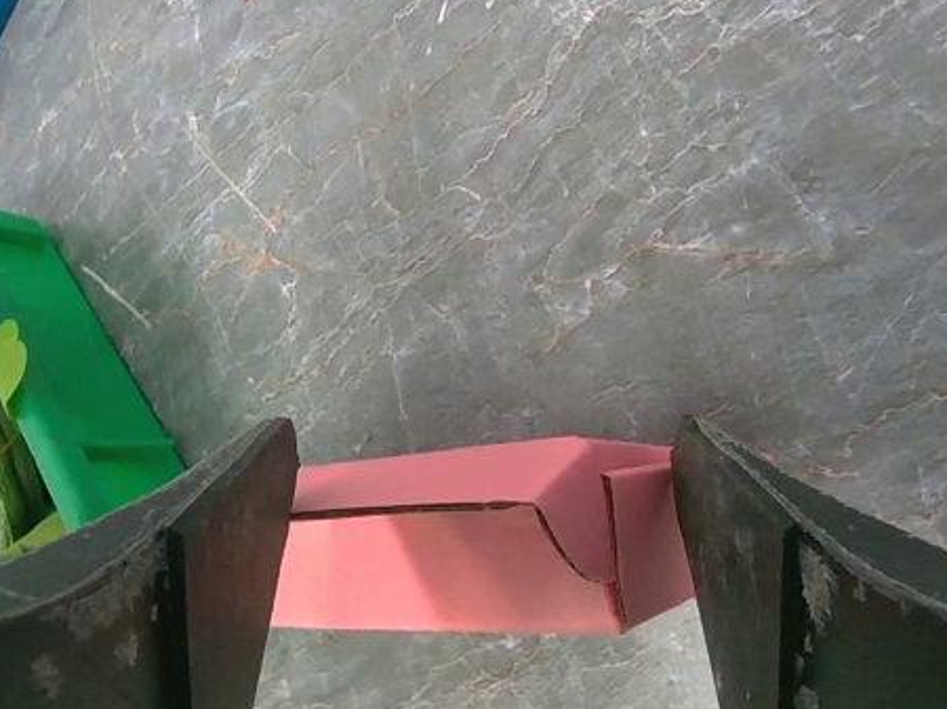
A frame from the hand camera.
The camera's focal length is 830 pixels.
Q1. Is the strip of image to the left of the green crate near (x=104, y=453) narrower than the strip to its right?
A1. yes

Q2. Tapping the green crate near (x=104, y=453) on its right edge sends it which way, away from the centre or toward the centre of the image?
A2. away from the centre

